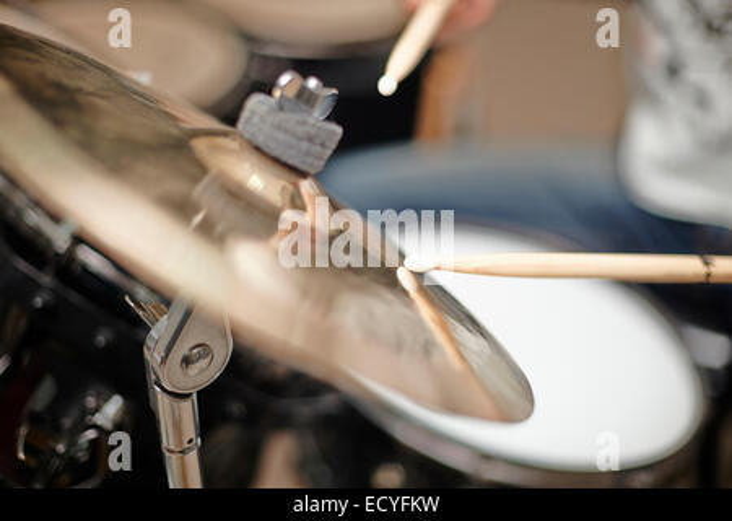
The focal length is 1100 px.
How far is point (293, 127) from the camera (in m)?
0.698
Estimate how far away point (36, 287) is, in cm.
91.9
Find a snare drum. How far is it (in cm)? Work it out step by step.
Position in the image: (573, 383)
Endpoints: (378, 389), (700, 422)
Apparent span = √((700 - 378)² + (422 - 389)²) = 324 px
True span ≈ 30.5 cm
Distance from the camera = focal length × true span / apparent span = 1100 × 30.5 / 324 = 103.5 cm
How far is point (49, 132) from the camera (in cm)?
64.1
